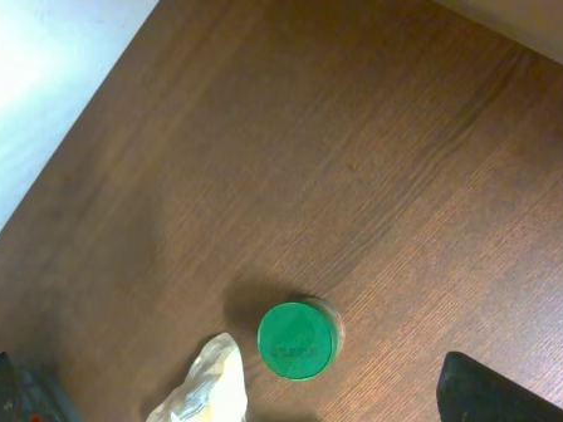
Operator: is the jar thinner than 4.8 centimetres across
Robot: no
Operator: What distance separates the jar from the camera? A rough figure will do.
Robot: 34 centimetres
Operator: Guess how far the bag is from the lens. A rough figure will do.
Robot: 39 centimetres
